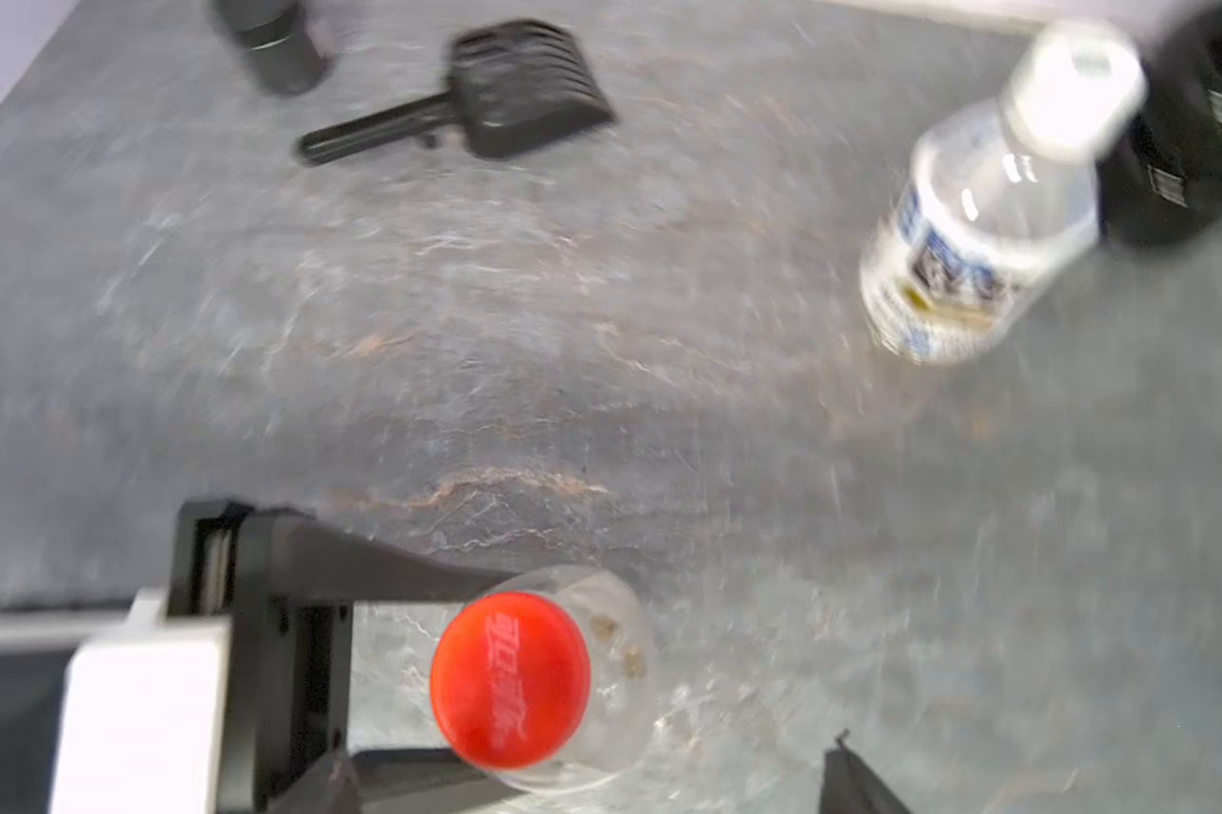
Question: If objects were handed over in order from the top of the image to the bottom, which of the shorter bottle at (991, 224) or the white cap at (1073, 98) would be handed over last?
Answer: the shorter bottle

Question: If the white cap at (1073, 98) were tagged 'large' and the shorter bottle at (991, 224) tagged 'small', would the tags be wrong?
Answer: yes

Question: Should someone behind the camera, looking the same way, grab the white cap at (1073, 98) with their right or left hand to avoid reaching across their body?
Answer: right

